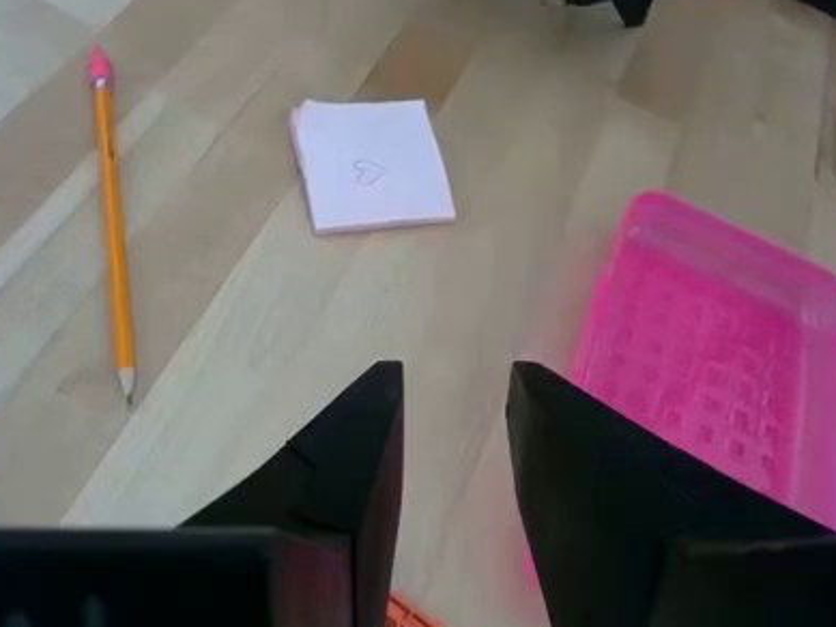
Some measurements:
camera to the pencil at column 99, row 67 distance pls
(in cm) Approximately 36.9 centimetres.
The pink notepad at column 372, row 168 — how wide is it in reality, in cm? Approximately 7.5 centimetres.
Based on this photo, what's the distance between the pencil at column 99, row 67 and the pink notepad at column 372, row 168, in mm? It comes to 155 millimetres.
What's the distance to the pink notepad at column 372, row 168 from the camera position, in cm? The camera is 36.9 centimetres from the pink notepad at column 372, row 168.
